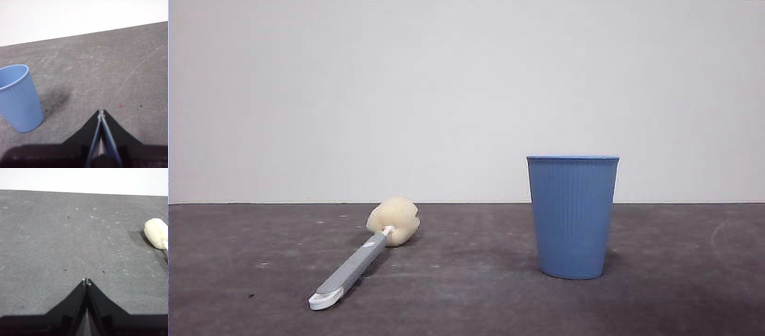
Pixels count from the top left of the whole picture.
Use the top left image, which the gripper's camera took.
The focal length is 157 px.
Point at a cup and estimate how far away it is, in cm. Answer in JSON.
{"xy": [13, 97], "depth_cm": 23.1}
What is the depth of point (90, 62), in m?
0.48
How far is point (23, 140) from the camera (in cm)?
27.4
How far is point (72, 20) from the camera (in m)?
0.71
